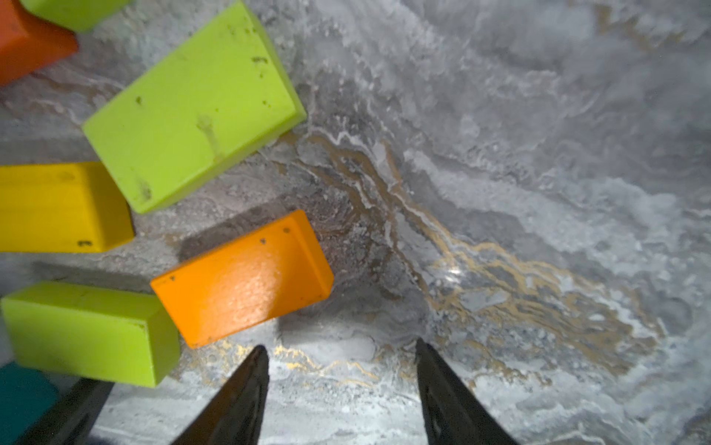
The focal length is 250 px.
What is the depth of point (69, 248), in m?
0.088
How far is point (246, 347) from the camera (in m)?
0.109
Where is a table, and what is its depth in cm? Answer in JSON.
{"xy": [538, 192], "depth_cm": 8.6}
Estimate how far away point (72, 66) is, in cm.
8.3
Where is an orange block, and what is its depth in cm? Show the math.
Pixel: (242, 277)
Edges: (225, 244), (262, 322)
Size in the image = √((262 − 225)² + (322 − 244)²) = 86 px
Actual size ≈ 2.7 cm
Distance = focal length × actual size ÷ size in the image = 250 × 2.7 ÷ 86 = 7.8 cm
